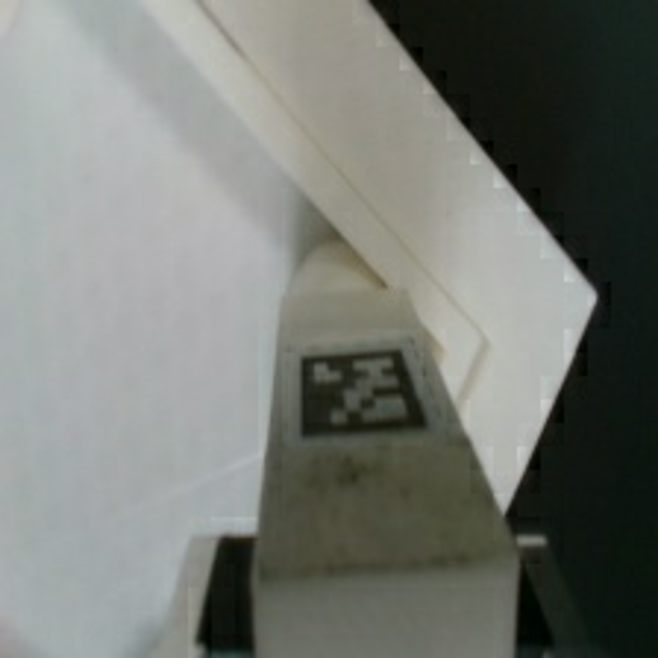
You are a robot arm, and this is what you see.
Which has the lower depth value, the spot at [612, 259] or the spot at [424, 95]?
spot at [424, 95]
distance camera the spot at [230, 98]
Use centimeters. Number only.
10.3
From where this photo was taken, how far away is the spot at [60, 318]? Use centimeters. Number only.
13.5
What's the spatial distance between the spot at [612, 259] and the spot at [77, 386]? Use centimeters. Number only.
16.3
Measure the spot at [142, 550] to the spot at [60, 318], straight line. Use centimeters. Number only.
4.8
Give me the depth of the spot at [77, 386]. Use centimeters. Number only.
13.9
